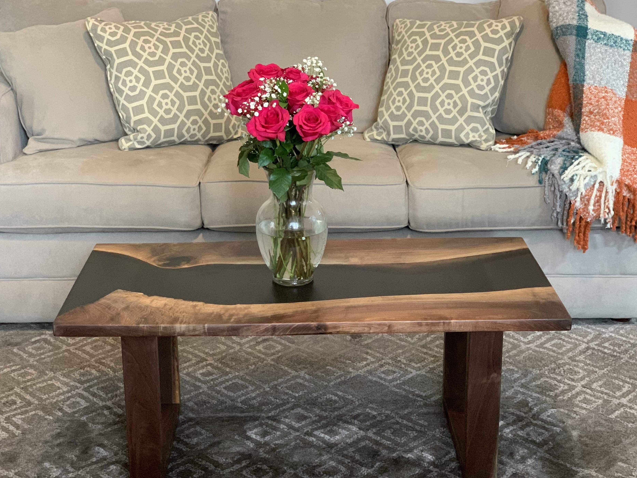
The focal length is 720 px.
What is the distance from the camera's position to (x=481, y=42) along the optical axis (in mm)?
2409

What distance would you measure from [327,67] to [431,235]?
829 mm

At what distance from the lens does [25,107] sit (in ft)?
7.70

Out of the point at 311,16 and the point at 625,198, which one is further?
the point at 311,16

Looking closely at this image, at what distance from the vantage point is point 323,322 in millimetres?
1331

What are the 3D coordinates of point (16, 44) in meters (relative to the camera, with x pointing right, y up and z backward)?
(-0.98, 0.63, -2.35)

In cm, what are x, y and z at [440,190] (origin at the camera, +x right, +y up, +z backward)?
(36, 14, -210)

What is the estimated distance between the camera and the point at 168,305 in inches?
55.0

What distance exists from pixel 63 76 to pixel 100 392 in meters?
1.09

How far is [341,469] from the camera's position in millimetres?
1566

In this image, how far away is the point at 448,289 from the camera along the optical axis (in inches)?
57.5

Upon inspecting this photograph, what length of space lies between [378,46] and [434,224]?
2.87 feet

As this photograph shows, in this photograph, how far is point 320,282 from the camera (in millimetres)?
1513

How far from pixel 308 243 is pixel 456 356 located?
49 centimetres

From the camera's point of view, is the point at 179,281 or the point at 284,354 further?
the point at 284,354

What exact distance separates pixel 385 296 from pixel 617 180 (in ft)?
3.31

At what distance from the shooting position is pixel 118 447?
164 centimetres

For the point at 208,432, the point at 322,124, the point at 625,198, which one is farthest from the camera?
the point at 625,198

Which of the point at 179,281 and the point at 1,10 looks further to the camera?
the point at 1,10

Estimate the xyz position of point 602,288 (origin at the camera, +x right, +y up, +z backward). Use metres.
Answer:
(0.86, -0.15, -2.17)

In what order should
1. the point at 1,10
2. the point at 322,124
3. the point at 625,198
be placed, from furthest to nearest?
the point at 1,10 > the point at 625,198 > the point at 322,124

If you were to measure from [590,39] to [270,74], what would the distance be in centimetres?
134

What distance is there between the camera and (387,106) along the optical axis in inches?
97.8
